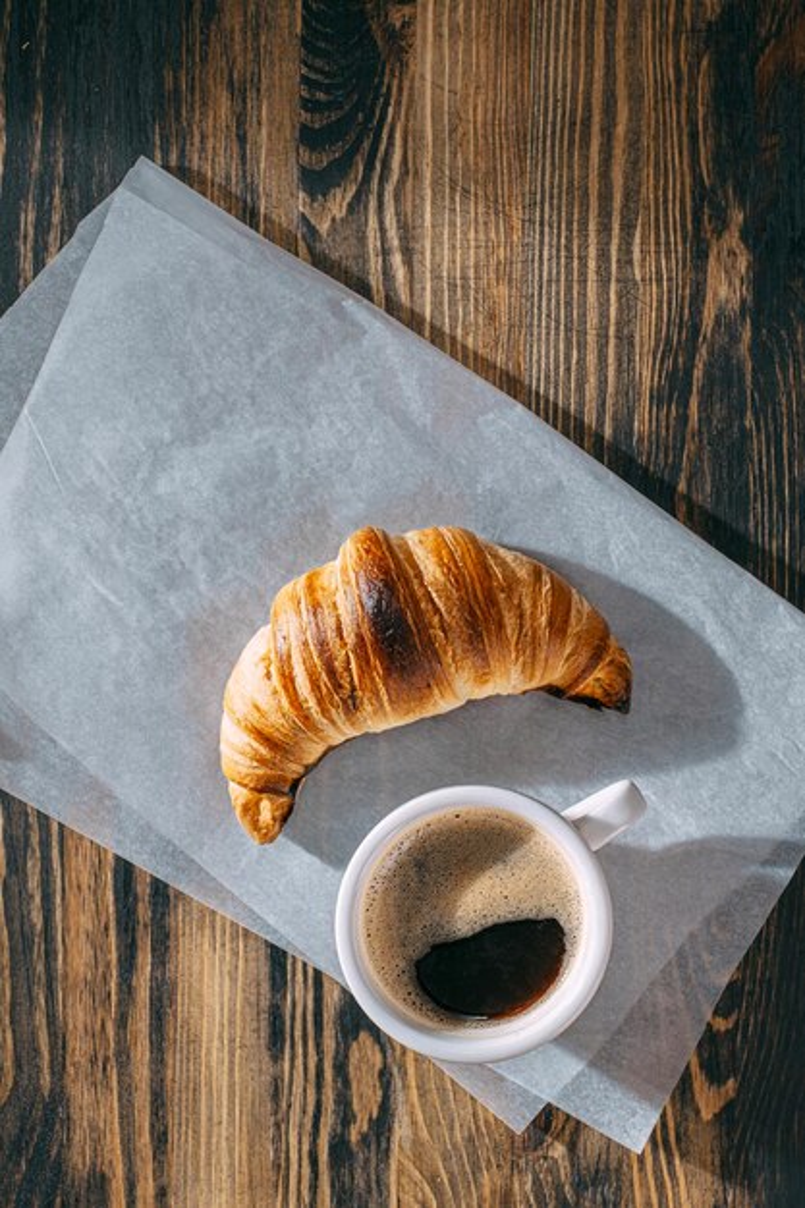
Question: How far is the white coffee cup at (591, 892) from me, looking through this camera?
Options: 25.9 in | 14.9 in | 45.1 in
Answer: 25.9 in

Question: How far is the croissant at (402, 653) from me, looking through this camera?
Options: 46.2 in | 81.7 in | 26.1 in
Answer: 26.1 in

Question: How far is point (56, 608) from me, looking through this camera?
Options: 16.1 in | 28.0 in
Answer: 28.0 in

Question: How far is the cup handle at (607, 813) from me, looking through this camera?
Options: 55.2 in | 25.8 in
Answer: 25.8 in

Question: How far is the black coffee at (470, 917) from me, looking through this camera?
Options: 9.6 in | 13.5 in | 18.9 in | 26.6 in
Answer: 26.6 in

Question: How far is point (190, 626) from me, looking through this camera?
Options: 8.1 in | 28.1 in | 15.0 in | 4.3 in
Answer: 28.1 in

